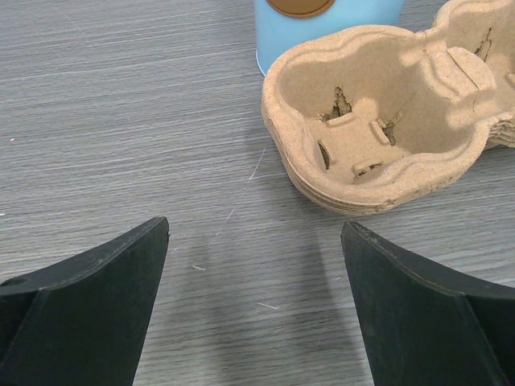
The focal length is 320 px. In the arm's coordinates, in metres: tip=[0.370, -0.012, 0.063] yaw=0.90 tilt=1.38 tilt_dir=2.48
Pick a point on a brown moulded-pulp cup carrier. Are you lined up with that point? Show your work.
Brown moulded-pulp cup carrier: pixel (380, 112)
Going straight down, the gripper lands at: (257, 260)
Error right in the picture ≈ 0.081 m
Error up in the picture ≈ 0.088 m
Picture right, in the arm's axes = (cos(yaw), sin(yaw)) = (cos(0.90), sin(0.90)) = (0.622, 0.783)
Picture up, in the arm's axes = (-sin(yaw), cos(yaw)) = (-0.783, 0.622)
Move = error right × picture right + error up × picture up = 0.081 × (0.622, 0.783) + 0.088 × (-0.783, 0.622) = (-0.019, 0.118) m
Target = tip + move = (0.370, -0.012) + (-0.019, 0.118) = (0.351, 0.106) m
Length of the move = √((-0.019)² + 0.118²) = 0.120 m
Lined up (within 0.02 m)? 0.120 ≥ 0.02, so no
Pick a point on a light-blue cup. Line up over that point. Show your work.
Light-blue cup: pixel (279, 32)
Going straight down, the gripper lands at: (257, 260)
Error right in the picture ≈ 0.016 m
Error up in the picture ≈ 0.134 m
Picture right, in the arm's axes = (cos(yaw), sin(yaw)) = (cos(0.90), sin(0.90)) = (0.622, 0.783)
Picture up, in the arm's axes = (-sin(yaw), cos(yaw)) = (-0.783, 0.622)
Move = error right × picture right + error up × picture up = 0.016 × (0.622, 0.783) + 0.134 × (-0.783, 0.622) = (-0.095, 0.096) m
Target = tip + move = (0.370, -0.012) + (-0.095, 0.096) = (0.275, 0.084) m
Length of the move = √((-0.095)² + 0.096²) = 0.135 m
Lined up before moving (within 0.02 m)? 0.135 ≥ 0.02, so no
